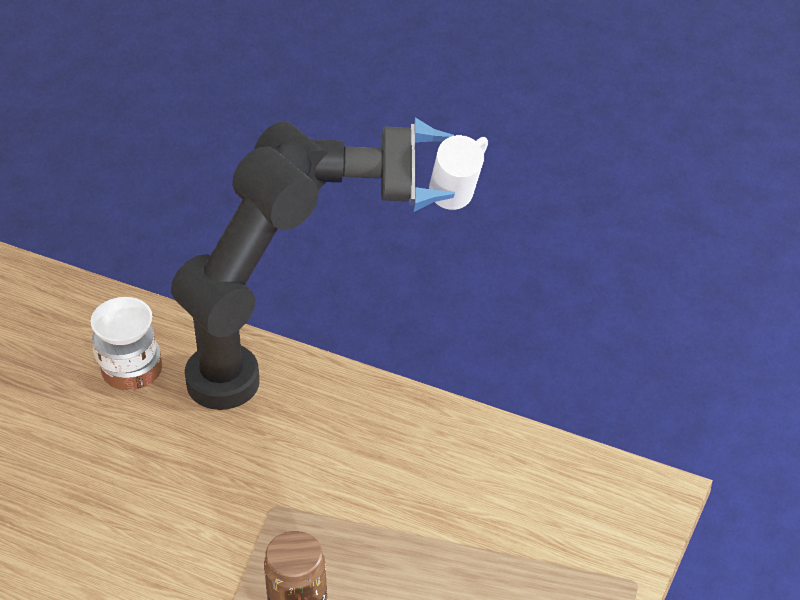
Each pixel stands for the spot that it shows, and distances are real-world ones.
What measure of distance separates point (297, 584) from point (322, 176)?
669 millimetres

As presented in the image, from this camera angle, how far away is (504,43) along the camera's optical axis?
14.265 feet

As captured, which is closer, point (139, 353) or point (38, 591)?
point (38, 591)

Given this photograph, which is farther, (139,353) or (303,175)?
(139,353)

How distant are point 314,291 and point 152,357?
1.338m

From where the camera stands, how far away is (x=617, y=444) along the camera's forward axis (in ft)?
11.260

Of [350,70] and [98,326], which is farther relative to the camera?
[350,70]

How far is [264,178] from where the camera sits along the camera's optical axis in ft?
7.329

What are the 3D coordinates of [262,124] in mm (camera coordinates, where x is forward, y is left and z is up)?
(4132, 324, 414)

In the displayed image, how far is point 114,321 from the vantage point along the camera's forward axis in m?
2.414

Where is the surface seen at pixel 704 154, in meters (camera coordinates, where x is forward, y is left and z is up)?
(4.045, -0.703, 0.336)

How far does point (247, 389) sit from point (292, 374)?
8.2 cm

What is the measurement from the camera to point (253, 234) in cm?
225.6

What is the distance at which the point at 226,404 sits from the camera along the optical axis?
238.6cm

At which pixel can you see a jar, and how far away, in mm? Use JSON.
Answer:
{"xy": [295, 568], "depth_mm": 2022}

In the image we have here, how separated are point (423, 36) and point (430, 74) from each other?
154 mm

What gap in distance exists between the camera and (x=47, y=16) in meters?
4.441

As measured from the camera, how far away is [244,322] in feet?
7.594
